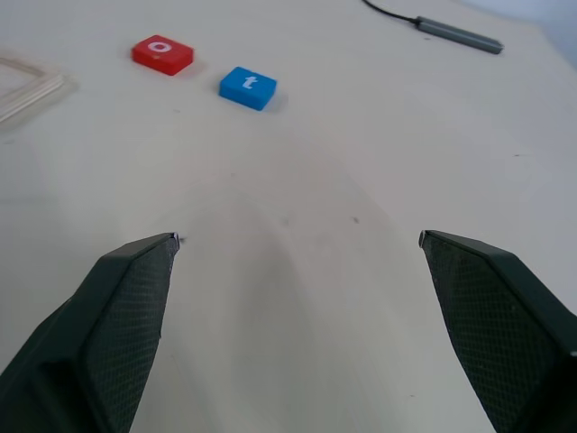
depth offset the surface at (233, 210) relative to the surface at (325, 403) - 5.5 cm
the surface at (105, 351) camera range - 6.1 cm
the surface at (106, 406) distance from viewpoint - 6.2 cm
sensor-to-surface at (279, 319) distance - 14.6 cm
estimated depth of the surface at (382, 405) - 12.8 cm
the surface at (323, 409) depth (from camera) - 12.6 cm
